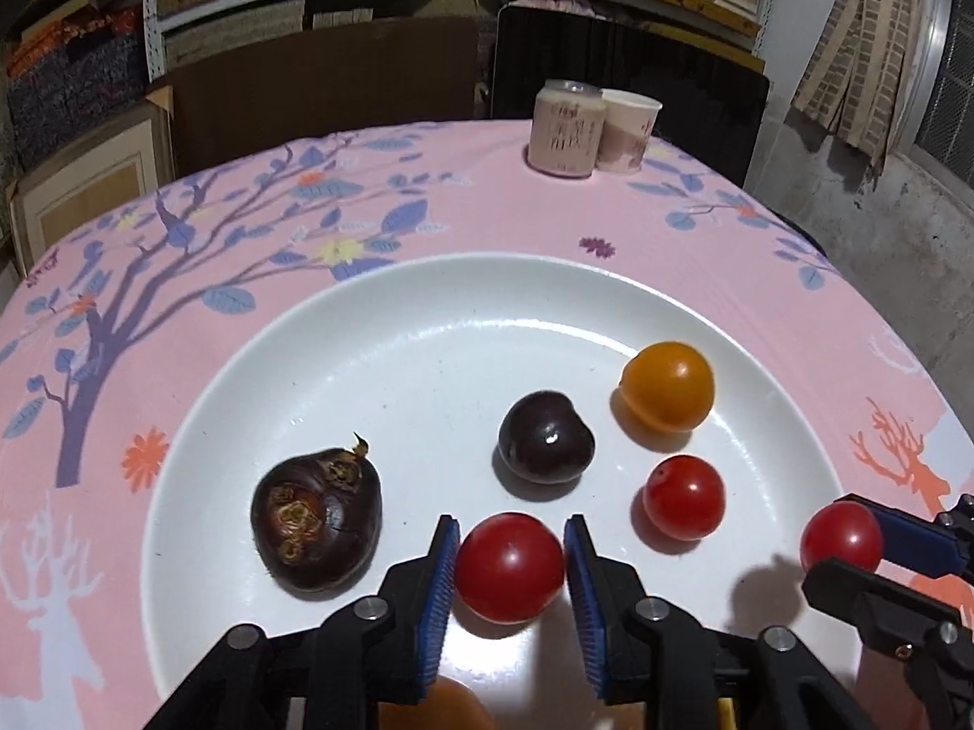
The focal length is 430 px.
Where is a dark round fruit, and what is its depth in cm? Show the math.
Pixel: (545, 444)
Endpoints: (517, 402), (570, 480)
Size in pixels = sqrt((570 - 517)^2 + (480 - 402)^2) = 94 px
Real size ≈ 3.2 cm
Distance = focal length * real size / size in pixels = 430 * 3.2 / 94 = 14.6 cm
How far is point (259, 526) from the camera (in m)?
0.112
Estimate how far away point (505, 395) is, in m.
0.179
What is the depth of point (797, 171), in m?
1.080
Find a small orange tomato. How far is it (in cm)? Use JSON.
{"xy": [668, 378], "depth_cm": 15.5}
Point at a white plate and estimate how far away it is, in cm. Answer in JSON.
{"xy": [418, 356], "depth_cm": 18.0}
